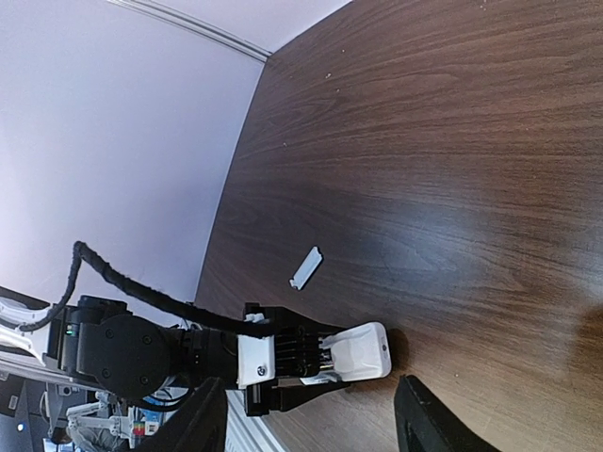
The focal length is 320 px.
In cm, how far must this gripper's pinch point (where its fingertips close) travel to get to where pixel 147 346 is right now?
14.4

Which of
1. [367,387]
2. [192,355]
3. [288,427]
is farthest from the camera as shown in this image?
[288,427]

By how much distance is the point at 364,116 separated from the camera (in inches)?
14.96

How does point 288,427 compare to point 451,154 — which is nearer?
point 451,154

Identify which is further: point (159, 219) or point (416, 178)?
point (159, 219)

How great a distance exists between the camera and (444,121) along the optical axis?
275 millimetres

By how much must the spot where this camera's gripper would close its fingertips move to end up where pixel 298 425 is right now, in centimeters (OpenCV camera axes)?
(-1.1, 18.8, 24.2)

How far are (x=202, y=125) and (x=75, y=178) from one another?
351 millimetres

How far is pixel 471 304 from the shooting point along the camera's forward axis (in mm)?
215

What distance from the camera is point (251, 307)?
0.273 meters

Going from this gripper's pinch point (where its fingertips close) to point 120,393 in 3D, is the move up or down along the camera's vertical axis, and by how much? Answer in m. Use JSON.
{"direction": "down", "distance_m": 0.057}

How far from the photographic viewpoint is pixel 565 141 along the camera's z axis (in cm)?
17.3

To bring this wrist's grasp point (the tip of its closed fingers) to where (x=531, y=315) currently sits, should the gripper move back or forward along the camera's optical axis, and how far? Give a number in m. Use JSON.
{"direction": "forward", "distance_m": 0.081}

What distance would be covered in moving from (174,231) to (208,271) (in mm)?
151

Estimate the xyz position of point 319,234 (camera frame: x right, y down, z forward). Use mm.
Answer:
(17, 13, 396)

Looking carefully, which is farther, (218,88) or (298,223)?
(218,88)

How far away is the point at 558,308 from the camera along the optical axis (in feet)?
0.520

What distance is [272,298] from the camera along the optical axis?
45.0cm

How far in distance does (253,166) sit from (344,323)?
41.1cm

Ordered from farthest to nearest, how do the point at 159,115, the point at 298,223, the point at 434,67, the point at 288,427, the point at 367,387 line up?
the point at 159,115 > the point at 298,223 > the point at 288,427 > the point at 434,67 > the point at 367,387

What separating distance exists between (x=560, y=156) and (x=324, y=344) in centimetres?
26.5

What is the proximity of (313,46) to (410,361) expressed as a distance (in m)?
0.571

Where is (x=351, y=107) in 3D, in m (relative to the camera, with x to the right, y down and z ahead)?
(0.061, -0.155, 0.405)

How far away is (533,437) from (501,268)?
12.5 cm

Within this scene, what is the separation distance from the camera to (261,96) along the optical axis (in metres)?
0.724

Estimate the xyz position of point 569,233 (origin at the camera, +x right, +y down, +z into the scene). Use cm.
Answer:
(17.6, 0.6, 16.3)

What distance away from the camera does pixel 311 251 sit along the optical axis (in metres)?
0.401
